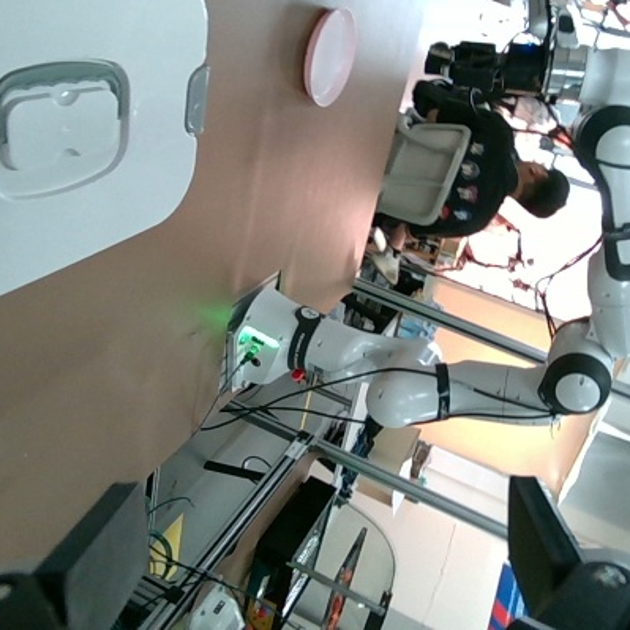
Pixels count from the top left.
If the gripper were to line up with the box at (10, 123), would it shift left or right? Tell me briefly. My answer: left.
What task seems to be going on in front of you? It's not certain, but the task may involve the small pink plate and the white lidded container on the table.
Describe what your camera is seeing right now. A sideways view of a lab shows a brown table with a white lidded container and a pink plate, a white robot arm mounted at the table's edge, and a person in a dark shirt sitting in the background.
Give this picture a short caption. Robot arm at a lab table
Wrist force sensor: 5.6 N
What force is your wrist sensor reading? 5.6 N
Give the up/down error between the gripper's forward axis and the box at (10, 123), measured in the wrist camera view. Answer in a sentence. Nudge it 12.9 centimeters up.
